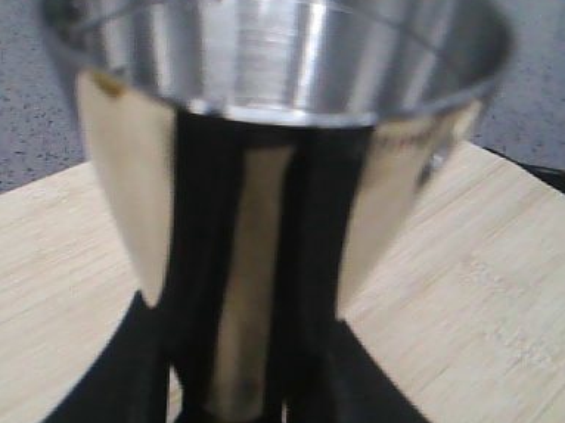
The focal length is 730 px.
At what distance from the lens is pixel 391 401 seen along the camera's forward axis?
84 mm

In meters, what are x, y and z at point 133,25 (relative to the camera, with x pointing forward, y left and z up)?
(0.094, 0.020, 0.025)

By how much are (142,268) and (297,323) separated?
0.060 ft

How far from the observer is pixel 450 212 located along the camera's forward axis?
26.1 centimetres

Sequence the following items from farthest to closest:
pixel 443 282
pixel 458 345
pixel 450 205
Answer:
pixel 450 205 > pixel 443 282 > pixel 458 345

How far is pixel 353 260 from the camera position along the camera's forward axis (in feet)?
0.26

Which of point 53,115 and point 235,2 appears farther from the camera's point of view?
point 53,115

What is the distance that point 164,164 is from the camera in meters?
0.06

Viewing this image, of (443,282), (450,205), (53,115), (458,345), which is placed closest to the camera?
(458,345)

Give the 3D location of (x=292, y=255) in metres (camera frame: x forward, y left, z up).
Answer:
(0.072, -0.001, -0.004)

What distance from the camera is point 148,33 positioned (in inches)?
3.80

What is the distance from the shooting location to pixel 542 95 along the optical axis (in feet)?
1.30

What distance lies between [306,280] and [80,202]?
0.18 m

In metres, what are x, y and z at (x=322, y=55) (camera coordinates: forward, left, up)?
(0.106, -0.006, 0.023)

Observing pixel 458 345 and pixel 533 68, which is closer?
pixel 458 345

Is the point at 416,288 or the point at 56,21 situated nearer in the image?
the point at 56,21

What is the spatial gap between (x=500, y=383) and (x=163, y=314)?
0.451ft

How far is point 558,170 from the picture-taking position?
30.9 centimetres

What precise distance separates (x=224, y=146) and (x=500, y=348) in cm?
16.8

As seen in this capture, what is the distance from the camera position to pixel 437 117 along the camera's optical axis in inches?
2.56

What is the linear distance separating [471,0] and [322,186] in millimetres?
48

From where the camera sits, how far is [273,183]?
0.209 feet

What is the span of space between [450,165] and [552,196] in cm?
3.8
